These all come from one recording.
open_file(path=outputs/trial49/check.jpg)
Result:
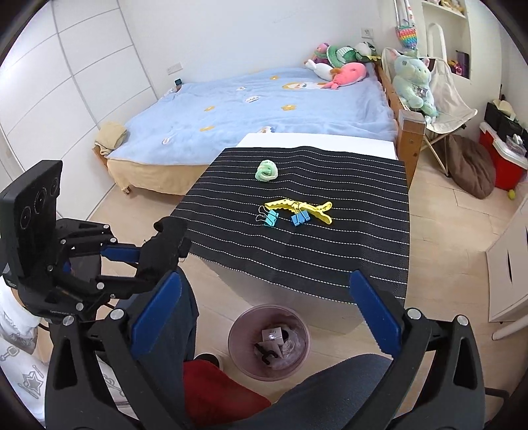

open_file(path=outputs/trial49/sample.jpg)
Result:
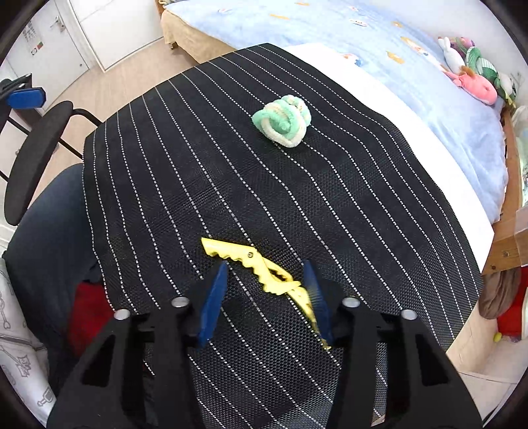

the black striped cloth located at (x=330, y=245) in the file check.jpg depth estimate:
0.263 m.
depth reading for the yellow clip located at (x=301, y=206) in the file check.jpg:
0.302 m.
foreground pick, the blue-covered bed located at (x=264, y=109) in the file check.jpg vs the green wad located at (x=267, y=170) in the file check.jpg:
The green wad.
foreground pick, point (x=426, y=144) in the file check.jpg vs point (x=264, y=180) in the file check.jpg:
Point (x=264, y=180) in the file check.jpg.
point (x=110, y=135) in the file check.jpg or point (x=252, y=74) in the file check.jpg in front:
Point (x=110, y=135) in the file check.jpg.
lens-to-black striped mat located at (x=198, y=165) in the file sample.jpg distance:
0.152 m.
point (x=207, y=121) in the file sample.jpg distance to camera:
0.168 m.
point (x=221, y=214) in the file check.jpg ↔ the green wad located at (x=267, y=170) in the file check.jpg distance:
0.114 m.
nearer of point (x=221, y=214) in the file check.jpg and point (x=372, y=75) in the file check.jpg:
Point (x=221, y=214) in the file check.jpg.
